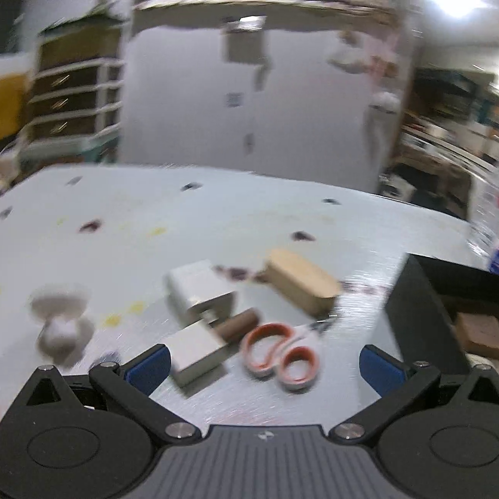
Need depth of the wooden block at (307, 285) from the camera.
26.1 centimetres
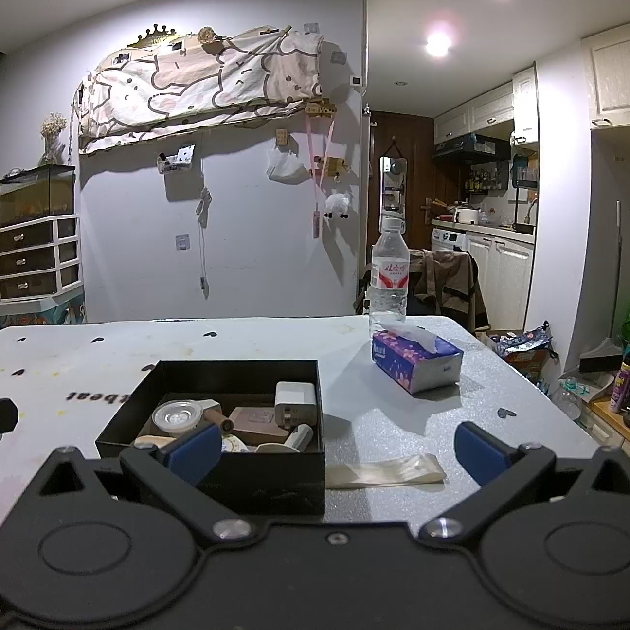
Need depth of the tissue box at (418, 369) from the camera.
46.8 centimetres
